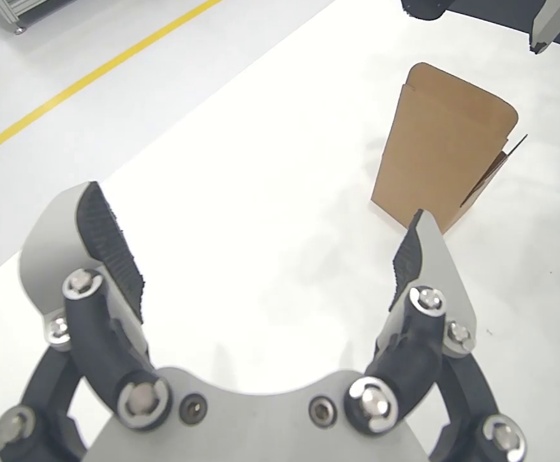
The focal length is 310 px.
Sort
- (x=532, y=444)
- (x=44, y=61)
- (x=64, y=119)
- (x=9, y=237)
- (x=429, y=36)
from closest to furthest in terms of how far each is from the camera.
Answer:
1. (x=532, y=444)
2. (x=429, y=36)
3. (x=9, y=237)
4. (x=64, y=119)
5. (x=44, y=61)

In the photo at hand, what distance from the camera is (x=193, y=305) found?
1.079 ft

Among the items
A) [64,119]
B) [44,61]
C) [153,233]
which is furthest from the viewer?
[44,61]

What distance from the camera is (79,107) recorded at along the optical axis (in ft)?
4.860

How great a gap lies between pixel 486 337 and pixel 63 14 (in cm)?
305.3

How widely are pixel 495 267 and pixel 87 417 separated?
42.4 centimetres

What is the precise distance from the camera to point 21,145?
139.5 centimetres

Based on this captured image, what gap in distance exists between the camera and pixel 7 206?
124.2cm

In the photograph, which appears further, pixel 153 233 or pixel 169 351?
pixel 153 233

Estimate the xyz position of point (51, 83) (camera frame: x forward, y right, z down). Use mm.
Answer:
(1603, -1367, -869)

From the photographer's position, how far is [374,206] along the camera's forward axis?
364 mm

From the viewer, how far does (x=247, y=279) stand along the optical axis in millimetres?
337

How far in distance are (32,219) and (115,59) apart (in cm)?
108.9

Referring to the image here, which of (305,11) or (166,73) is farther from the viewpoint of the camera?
(305,11)

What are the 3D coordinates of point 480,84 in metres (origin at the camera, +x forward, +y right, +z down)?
(0.434, 0.294, -0.212)

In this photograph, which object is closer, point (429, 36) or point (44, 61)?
point (429, 36)

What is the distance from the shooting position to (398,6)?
1.767 feet

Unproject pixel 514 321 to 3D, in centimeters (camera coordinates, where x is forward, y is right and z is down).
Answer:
(29.7, 21.7, 8.4)

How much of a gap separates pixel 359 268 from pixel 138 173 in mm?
316

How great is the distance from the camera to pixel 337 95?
0.449 metres

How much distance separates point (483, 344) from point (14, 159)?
1.901 m

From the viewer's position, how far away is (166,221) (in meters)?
0.377

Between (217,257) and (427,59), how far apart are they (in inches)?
17.58
